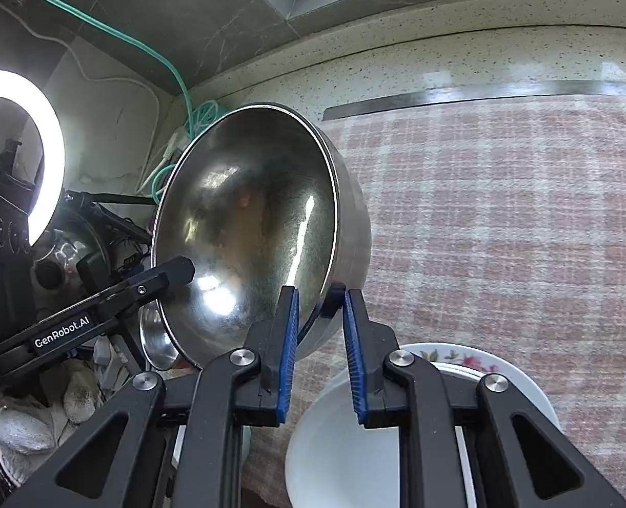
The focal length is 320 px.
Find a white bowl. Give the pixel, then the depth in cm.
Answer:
(346, 467), 20.3 cm

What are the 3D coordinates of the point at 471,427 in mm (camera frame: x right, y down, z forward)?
(42, 49, 69)

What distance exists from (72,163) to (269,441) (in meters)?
0.54

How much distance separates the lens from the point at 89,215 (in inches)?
15.79

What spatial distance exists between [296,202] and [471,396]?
0.443 feet

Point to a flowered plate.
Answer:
[516, 375]

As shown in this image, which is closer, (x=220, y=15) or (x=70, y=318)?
(x=70, y=318)

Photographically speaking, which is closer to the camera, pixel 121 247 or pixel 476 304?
pixel 476 304

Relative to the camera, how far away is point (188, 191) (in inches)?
7.82

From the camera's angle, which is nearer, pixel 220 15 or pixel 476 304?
pixel 476 304

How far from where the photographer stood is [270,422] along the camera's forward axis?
71 millimetres

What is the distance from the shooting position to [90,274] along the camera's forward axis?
385 millimetres

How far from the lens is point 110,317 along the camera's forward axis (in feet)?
0.45

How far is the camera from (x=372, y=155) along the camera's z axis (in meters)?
0.29

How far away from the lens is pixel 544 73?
221mm

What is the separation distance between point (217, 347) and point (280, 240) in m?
0.07

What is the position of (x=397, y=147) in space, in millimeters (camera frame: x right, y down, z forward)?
(78, -97, 273)

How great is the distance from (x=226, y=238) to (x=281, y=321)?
0.377 ft

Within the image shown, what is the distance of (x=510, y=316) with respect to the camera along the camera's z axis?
0.19 metres
